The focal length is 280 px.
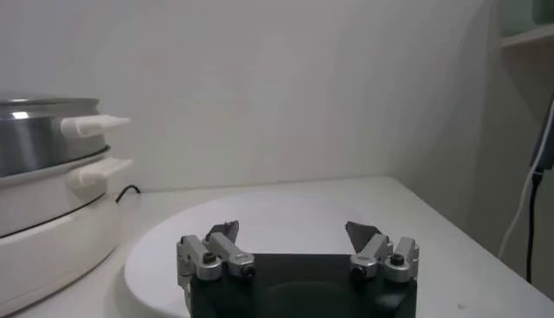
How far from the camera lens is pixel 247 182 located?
2.197ft

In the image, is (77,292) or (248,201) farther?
(248,201)

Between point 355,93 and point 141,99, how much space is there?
47.3 cm

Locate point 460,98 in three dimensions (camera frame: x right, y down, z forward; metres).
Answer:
(0.395, -0.136, 0.615)

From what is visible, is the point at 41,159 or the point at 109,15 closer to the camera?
the point at 41,159

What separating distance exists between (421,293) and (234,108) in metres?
0.492

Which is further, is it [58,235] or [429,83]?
[429,83]

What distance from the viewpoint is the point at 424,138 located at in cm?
63.7

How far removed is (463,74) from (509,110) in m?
0.136

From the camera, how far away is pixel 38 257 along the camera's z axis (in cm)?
29.8

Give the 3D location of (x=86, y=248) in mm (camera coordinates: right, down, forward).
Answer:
(-238, 108, 345)

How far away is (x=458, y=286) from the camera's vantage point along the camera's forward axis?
285 mm

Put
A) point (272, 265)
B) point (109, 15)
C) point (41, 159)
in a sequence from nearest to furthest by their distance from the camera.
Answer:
1. point (272, 265)
2. point (41, 159)
3. point (109, 15)

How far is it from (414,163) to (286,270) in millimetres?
596

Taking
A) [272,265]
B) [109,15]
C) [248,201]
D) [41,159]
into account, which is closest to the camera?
[272,265]

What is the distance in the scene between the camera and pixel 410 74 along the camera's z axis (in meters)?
0.604

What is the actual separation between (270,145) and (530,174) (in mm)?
475

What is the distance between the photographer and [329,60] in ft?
1.968

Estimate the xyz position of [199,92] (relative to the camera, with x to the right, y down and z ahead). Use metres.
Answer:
(-0.178, -0.148, 0.623)

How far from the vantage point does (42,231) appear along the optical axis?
30.1cm

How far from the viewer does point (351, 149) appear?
0.646m

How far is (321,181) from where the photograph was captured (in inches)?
26.07

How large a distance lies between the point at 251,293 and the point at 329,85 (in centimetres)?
54.8
